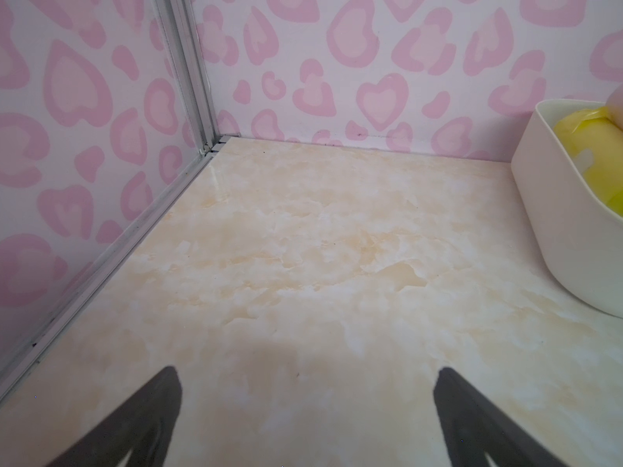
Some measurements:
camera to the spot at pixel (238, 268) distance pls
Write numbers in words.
twenty-four centimetres

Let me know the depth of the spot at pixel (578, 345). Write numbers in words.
twenty centimetres

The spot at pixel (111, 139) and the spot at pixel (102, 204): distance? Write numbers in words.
eight centimetres

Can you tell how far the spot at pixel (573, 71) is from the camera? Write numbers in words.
thirty-three centimetres

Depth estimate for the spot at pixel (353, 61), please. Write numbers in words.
thirty-seven centimetres

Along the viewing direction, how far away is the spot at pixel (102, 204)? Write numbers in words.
thirty-three centimetres

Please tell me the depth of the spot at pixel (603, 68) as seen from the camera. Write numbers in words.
thirty-two centimetres

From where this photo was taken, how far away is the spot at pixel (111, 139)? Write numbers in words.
thirty-four centimetres

